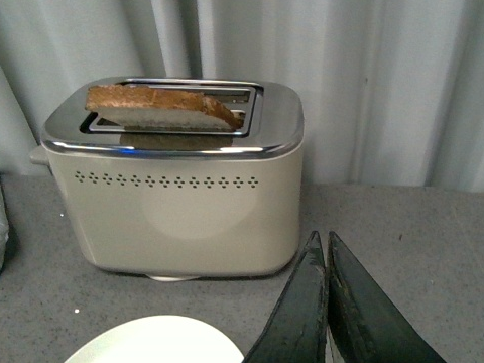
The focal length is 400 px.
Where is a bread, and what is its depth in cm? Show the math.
Location: (139, 107)
Edge pixels: (86, 104), (230, 111)
Size in pixels = √((230 − 86)² + (111 − 104)²) = 144 px
Real size ≈ 11.0 cm
Depth = focal length × real size ÷ size in pixels = 400 × 11.0 ÷ 144 = 30.6 cm
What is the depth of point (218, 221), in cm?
39.2
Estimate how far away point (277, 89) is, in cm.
45.8
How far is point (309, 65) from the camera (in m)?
0.54
